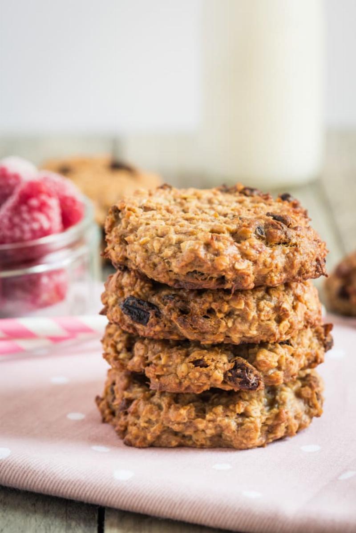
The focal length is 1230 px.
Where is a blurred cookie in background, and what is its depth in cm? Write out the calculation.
Location: (103, 179)
Opposite edges: (42, 166), (155, 186)
Size in the image = √((155 - 42)² + (186 - 166)²) = 115 px
Actual size ≈ 5.7 cm
Distance = focal length · actual size / size in the image = 1230 · 5.7 / 115 = 61.0 cm
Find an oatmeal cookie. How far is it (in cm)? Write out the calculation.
Location: (214, 360)
Opposite edges: (107, 360), (323, 357)
Size in the image = √((323 - 107)² + (360 - 357)²) = 216 px
Actual size ≈ 6.2 cm
Distance = focal length · actual size / size in the image = 1230 · 6.2 / 216 = 35.3 cm
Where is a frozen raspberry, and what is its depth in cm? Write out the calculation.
Location: (65, 197)
Opposite edges: (48, 170), (78, 221)
Size in the image = √((78 - 48)² + (221 - 170)²) = 59 px
Actual size ≈ 2.3 cm
Distance = focal length · actual size / size in the image = 1230 · 2.3 / 59 = 47.9 cm
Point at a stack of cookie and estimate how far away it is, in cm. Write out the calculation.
Location: (212, 319)
Opposite edges: (209, 445), (214, 189)
Size in the image = √((214 - 209)² + (445 - 189)²) = 256 px
Actual size ≈ 7.4 cm
Distance = focal length · actual size / size in the image = 1230 · 7.4 / 256 = 35.6 cm
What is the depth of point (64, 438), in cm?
36.6
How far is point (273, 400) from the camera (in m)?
0.366
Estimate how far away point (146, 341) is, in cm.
36.0
